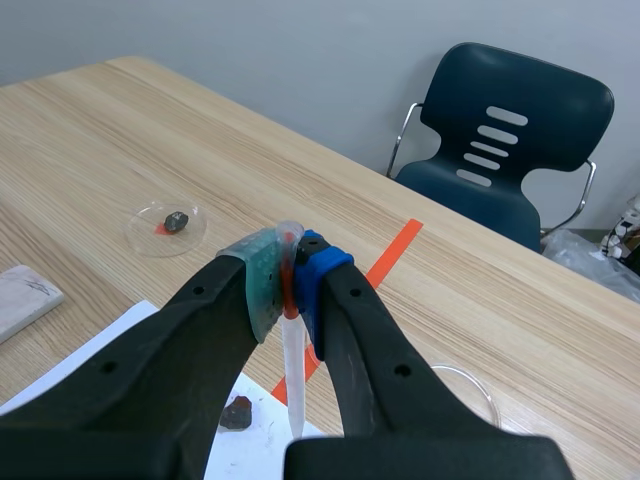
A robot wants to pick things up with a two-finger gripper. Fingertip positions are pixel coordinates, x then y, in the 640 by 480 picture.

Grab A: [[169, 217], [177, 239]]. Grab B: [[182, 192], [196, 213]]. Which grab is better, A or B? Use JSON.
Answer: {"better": "A", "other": "misses"}

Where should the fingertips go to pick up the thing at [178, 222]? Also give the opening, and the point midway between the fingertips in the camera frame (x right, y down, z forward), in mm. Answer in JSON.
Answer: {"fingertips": [[150, 231], [202, 219]], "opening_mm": 62, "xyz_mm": [-181, -16, 474]}

